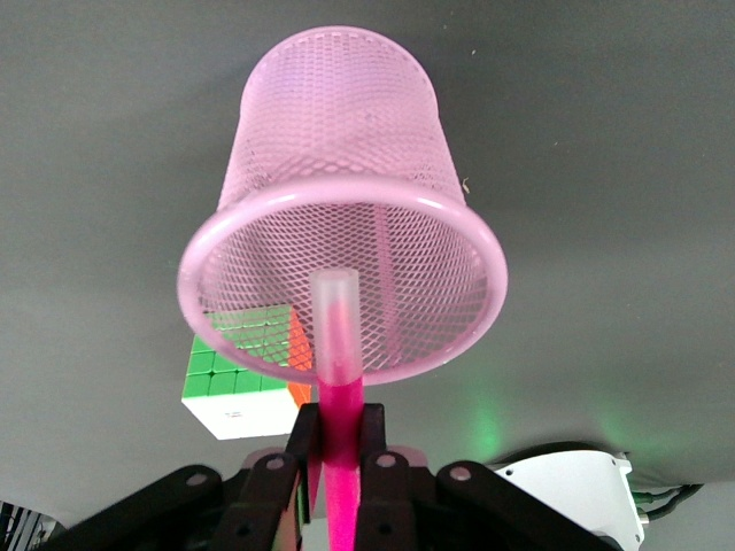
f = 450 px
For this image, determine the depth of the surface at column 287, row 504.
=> The surface at column 287, row 504 is at a depth of 100 millimetres.
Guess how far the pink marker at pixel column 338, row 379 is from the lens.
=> The z-distance from the camera to the pink marker at pixel column 338, row 379 is 137 millimetres.
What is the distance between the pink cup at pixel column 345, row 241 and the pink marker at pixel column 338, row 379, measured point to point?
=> The vector from the pink cup at pixel column 345, row 241 to the pink marker at pixel column 338, row 379 has a length of 75 millimetres.
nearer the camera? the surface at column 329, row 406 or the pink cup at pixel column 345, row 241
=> Between the surface at column 329, row 406 and the pink cup at pixel column 345, row 241, the one closer to the camera is the surface at column 329, row 406.
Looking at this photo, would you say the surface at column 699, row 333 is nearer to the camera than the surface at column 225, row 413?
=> no
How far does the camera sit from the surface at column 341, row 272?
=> The camera is separated from the surface at column 341, row 272 by 129 millimetres.
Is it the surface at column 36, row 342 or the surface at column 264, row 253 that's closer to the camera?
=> Checking the surface at column 36, row 342 against the surface at column 264, row 253, the one with less depth is the surface at column 264, row 253.
